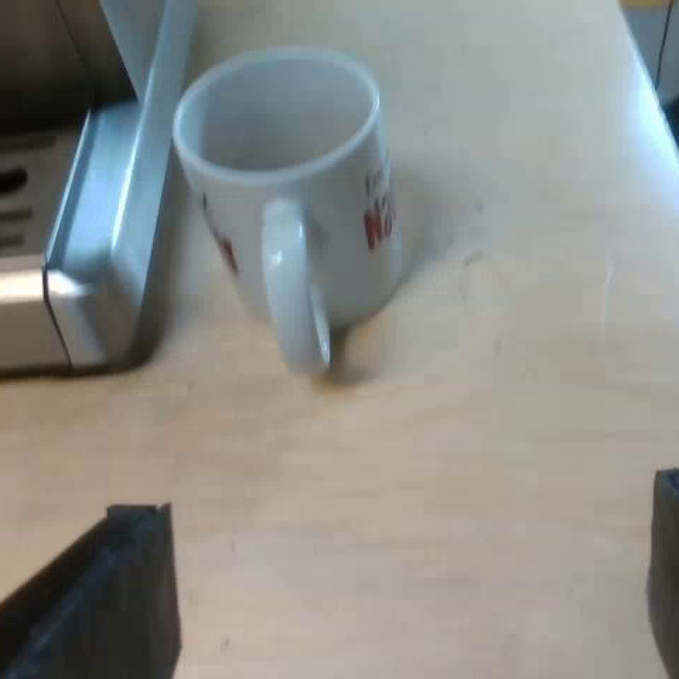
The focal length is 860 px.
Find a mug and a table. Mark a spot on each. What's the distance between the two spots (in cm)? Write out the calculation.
Mug: at (302, 198), depth ≈ 32.1 cm
Table: at (535, 410), depth ≈ 35.0 cm
Difference across the image ≈ 12.2 cm
Depth difference = 35.0 − 32.1 = 2.9 cm
Total distance = √(difference across the image² + depth difference²) = √(12.2² + 2.9²) = 12.5 cm
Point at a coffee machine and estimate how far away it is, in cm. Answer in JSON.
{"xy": [12, 214], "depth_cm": 37.2}
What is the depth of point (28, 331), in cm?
35.7
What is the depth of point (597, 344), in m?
0.367
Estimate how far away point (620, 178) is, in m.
0.429
